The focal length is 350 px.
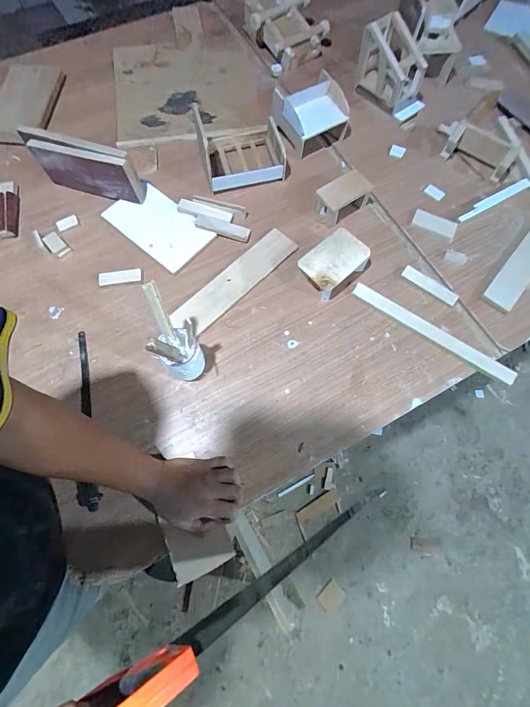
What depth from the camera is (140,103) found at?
820mm

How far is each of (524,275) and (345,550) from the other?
3.250 feet

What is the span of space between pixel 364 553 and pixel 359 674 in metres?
0.33

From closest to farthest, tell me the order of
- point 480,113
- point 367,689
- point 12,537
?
point 12,537, point 480,113, point 367,689

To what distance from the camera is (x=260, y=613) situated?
3.646ft

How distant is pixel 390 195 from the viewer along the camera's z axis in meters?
0.75

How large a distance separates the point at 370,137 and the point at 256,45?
370mm

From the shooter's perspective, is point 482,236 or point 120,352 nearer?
point 120,352

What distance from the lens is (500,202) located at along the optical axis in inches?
29.20

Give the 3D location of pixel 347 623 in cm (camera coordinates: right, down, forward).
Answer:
(26.3, 85.9, 111.3)

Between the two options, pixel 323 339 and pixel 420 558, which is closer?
pixel 323 339

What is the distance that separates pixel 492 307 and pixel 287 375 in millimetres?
411

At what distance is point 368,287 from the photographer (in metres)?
0.67

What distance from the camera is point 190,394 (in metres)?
0.60

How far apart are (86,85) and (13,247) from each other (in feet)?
1.57

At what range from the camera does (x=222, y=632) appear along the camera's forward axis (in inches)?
42.91

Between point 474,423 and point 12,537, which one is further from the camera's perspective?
point 474,423

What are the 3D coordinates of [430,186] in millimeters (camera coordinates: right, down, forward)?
(361, -363, 761)

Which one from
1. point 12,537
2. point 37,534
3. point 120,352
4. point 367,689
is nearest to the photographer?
point 12,537

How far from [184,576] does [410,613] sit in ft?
3.23

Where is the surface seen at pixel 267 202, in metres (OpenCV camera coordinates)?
(0.004, -0.320, 0.740)

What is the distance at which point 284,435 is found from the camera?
58.3 centimetres

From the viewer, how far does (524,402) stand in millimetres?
1356
